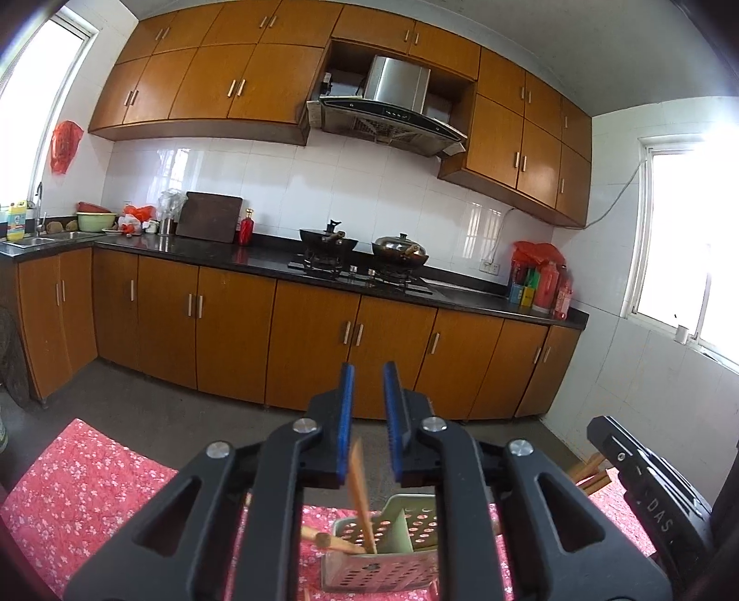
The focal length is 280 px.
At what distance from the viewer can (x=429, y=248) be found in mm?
1827

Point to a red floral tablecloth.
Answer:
(83, 485)

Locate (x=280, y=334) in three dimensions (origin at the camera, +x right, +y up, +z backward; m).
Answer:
(-0.400, -0.147, -1.238)

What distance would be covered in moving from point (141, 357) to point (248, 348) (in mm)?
686

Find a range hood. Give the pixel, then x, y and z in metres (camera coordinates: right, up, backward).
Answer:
[393, 107], at (0.120, 0.943, -1.139)

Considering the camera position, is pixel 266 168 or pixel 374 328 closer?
pixel 374 328

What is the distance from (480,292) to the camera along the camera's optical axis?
1896mm

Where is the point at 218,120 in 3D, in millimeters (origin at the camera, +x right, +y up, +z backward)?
(-794, 958, -1123)

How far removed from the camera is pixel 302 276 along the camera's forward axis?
46.68 inches

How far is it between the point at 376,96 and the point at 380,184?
570 mm

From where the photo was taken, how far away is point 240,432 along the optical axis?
113.8cm

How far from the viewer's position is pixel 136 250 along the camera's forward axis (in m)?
1.022

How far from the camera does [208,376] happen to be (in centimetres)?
124.1

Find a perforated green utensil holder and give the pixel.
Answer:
[380,561]

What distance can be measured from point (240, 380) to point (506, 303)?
1619 mm

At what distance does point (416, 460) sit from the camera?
0.067 m

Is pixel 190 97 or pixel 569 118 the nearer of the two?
pixel 190 97

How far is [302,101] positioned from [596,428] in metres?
1.582

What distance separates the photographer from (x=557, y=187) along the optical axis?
147.5 cm
